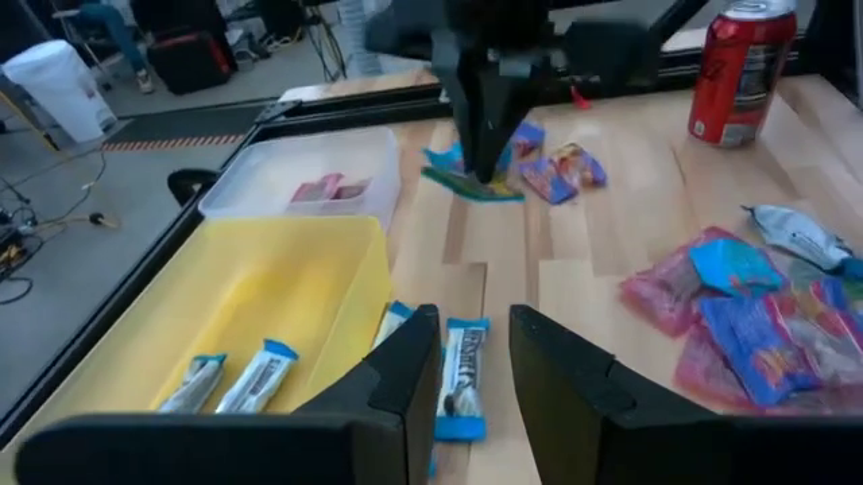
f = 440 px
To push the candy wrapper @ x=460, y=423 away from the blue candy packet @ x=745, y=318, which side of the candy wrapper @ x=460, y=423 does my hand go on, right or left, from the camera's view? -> right
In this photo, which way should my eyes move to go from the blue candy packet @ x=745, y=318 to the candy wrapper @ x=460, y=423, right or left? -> left
